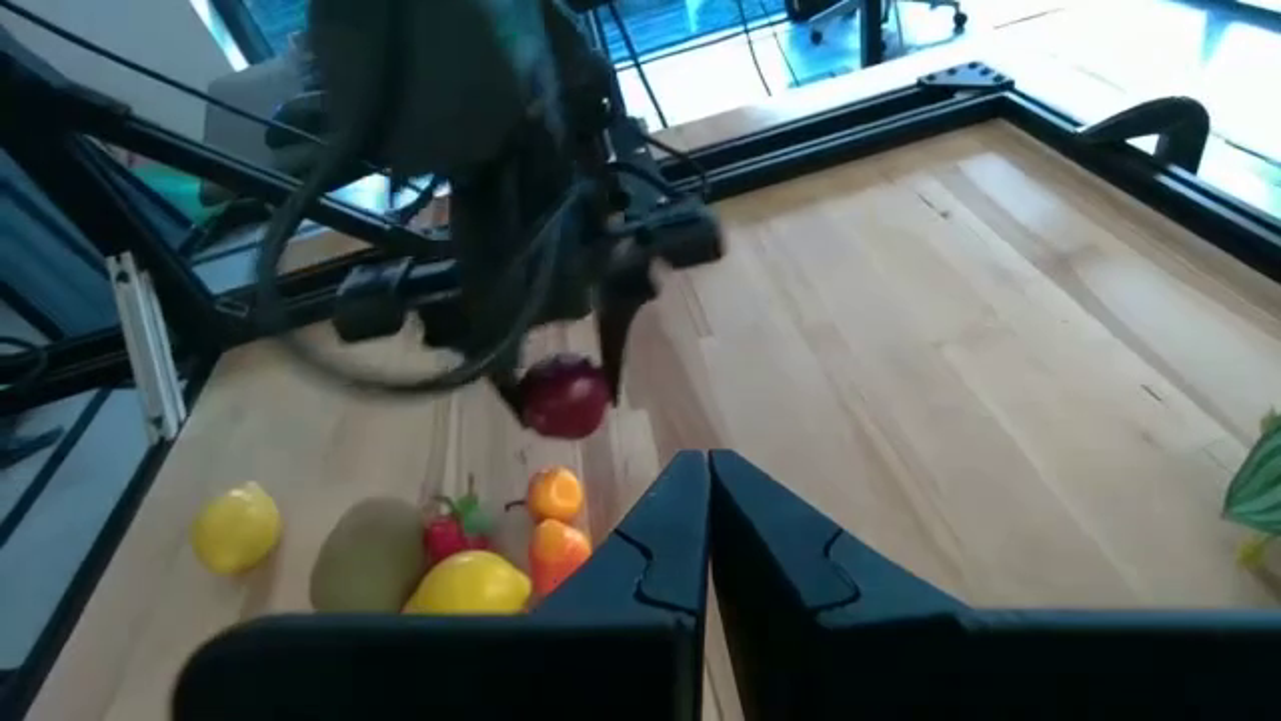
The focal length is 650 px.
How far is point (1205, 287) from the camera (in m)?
0.37
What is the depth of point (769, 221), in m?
0.53
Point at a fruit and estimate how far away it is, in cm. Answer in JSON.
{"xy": [237, 521], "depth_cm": 36.4}
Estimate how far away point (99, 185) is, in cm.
47.1
